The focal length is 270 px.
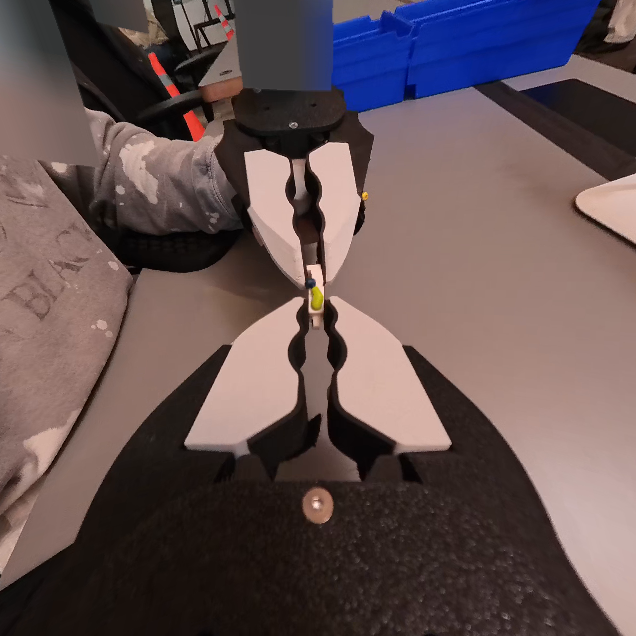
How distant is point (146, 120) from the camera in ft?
2.351

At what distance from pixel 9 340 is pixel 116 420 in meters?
0.097

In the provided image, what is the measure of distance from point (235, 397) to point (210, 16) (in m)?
6.552

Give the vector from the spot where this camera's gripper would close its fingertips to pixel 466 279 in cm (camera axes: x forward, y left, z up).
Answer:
(10.4, -13.8, 2.7)

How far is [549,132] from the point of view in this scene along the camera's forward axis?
36.5cm

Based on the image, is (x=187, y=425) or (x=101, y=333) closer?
(x=187, y=425)

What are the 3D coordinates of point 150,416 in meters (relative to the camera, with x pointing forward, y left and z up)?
(0.070, 0.044, -0.026)

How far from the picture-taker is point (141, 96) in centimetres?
94.0

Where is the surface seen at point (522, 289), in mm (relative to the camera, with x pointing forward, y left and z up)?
(232, -177, 25)

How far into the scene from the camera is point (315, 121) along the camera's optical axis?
0.548 feet

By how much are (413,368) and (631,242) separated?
305 millimetres

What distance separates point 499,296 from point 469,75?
19.99 inches

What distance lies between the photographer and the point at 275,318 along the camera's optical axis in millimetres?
109

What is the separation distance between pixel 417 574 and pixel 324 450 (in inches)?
6.04

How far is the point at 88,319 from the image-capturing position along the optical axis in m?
0.255

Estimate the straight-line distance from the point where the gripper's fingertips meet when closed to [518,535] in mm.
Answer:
113

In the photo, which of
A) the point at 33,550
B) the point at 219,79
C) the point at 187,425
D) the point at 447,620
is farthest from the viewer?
the point at 219,79

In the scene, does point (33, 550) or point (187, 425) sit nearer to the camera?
point (187, 425)

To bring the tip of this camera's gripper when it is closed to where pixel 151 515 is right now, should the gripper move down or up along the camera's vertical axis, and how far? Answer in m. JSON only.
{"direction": "down", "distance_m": 0.046}

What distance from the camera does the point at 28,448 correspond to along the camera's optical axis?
19.9 centimetres

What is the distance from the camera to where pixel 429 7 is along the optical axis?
1.794 feet

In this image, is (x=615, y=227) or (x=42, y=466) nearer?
(x=42, y=466)

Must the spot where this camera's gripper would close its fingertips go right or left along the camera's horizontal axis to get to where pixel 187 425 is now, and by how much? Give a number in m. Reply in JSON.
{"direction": "left", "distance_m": 0.033}

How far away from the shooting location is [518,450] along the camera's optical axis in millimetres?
166

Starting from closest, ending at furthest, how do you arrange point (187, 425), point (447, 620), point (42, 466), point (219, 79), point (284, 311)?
1. point (447, 620)
2. point (187, 425)
3. point (284, 311)
4. point (42, 466)
5. point (219, 79)

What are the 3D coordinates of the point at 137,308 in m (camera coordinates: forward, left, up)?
(0.308, 0.208, 0.011)
